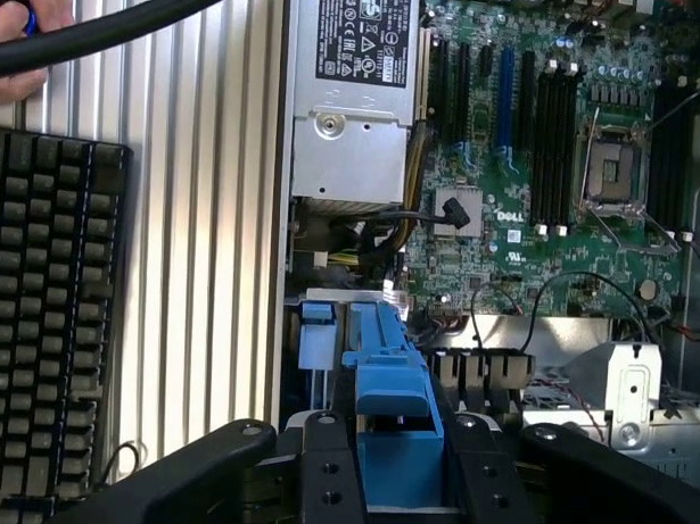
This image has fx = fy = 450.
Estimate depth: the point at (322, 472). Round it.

3 in

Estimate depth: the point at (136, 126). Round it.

15 in

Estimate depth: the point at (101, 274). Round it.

14 in

